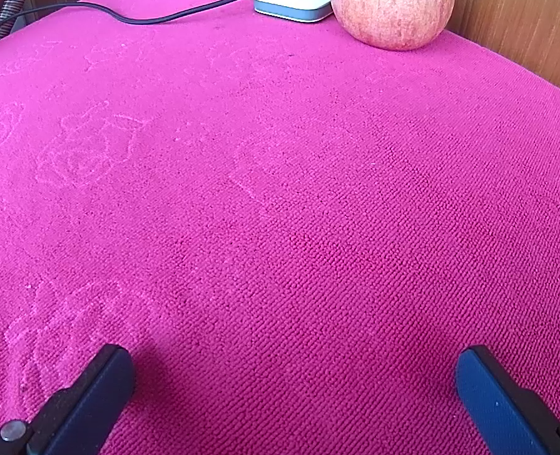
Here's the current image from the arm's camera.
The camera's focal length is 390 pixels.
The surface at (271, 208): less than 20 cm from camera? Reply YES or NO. YES.
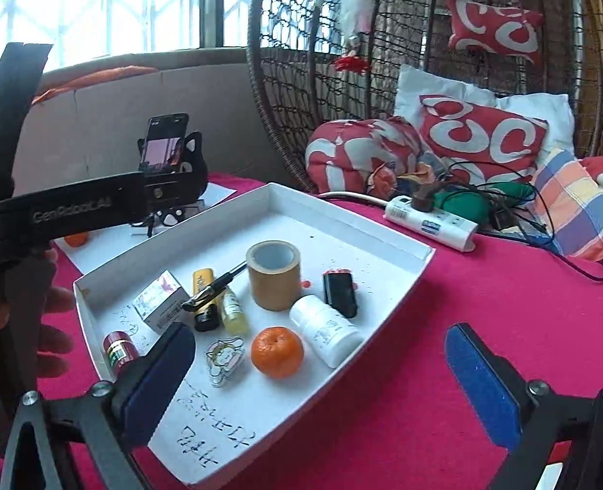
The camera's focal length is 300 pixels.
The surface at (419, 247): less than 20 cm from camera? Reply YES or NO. NO.
